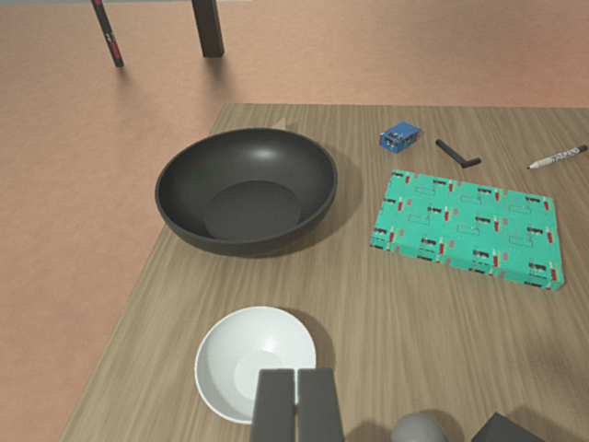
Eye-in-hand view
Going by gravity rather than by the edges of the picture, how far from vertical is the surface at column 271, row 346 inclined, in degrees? 60
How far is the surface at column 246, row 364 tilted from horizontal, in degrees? 0
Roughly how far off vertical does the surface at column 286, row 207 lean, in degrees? 90
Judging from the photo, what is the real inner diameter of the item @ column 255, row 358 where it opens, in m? 0.102
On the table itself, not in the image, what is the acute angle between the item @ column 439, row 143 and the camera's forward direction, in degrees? 19
